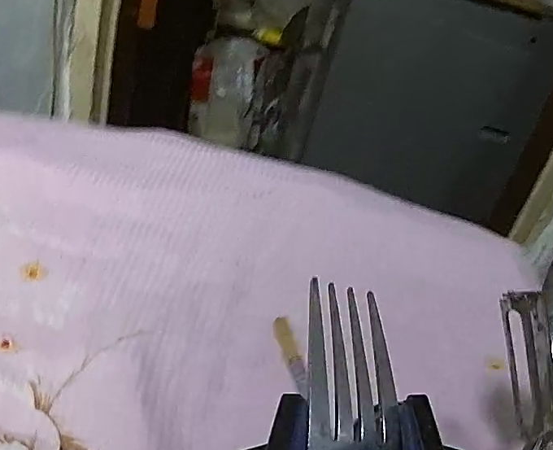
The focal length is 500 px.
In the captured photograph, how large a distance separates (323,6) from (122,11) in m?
0.62

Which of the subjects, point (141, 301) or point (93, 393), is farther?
point (141, 301)

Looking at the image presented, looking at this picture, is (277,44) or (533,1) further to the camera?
(277,44)

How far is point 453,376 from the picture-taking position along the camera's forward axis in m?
0.25

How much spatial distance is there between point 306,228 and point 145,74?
1.24 metres

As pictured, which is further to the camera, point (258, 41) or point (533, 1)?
point (258, 41)

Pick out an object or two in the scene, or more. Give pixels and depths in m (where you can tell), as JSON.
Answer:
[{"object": "chopstick", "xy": [293, 351], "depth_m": 0.246}, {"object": "pink flowered cloth", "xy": [37, 302], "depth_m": 0.235}, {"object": "peeler", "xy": [529, 367]}]

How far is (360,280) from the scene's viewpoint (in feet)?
0.99

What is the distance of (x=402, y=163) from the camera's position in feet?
3.43

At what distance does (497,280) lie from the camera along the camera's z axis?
13.13 inches

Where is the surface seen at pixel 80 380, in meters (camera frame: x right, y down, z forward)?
(-0.090, 0.067, 0.207)

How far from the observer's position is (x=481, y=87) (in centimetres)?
94.9

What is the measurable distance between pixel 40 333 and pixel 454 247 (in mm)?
277

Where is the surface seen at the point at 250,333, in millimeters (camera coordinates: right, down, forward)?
(-14, 54, 250)

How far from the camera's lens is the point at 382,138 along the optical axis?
101.2cm

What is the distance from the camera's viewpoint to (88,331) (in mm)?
228

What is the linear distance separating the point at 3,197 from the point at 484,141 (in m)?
0.97

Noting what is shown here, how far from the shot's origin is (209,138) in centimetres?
157.0
